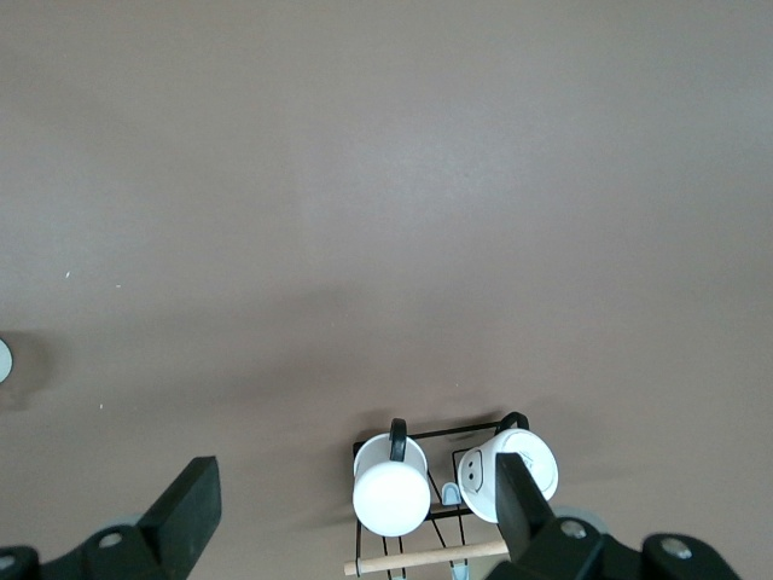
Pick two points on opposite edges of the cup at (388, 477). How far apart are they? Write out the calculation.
Actual size ≈ 8.2 cm
Endpoints: (354, 477), (426, 477)
Size in pixels = 426 − 354 = 72 px
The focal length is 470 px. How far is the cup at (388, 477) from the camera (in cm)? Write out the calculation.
Distance from the camera = focal length × actual size / size in pixels = 470 × 8.2 / 72 = 53.5 cm
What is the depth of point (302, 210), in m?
0.610
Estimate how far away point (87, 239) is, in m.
0.605
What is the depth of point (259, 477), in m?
0.664
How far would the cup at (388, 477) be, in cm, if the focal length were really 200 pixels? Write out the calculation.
Distance from the camera = focal length × actual size / size in pixels = 200 × 8.2 / 72 = 22.8 cm
